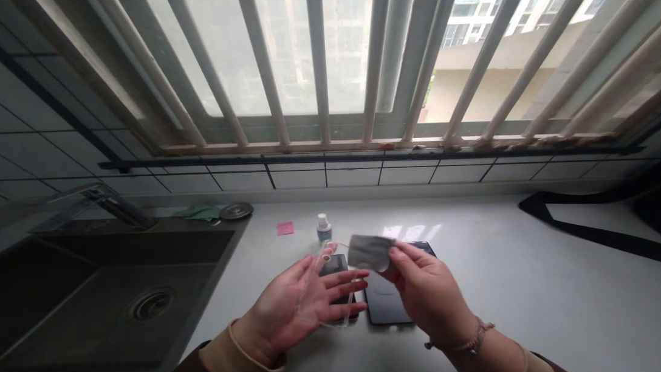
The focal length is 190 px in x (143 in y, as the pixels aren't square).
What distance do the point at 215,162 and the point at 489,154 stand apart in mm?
694

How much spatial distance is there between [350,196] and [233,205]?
0.336 m

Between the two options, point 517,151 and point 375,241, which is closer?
point 375,241

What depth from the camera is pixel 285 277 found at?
24.6cm

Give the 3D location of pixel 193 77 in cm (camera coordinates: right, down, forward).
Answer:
(-309.7, -326.2, 477.0)

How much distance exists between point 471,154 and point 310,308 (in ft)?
1.856

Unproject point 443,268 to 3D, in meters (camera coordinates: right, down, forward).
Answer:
(0.145, 0.142, 0.236)

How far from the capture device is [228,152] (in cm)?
48.7

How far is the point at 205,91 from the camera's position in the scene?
588.9 cm

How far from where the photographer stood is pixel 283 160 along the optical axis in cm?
50.2

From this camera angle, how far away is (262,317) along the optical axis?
20.9 cm

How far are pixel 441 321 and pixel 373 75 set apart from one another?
1.678ft

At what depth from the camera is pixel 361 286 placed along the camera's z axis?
279mm

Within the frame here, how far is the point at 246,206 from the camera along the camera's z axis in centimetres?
55.5

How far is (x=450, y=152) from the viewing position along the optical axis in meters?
0.494

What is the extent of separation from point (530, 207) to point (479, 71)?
18.24 inches

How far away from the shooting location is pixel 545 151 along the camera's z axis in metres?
0.490

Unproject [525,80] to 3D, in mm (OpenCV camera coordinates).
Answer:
(381, -272, 393)

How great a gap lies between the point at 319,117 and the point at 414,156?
0.262 metres
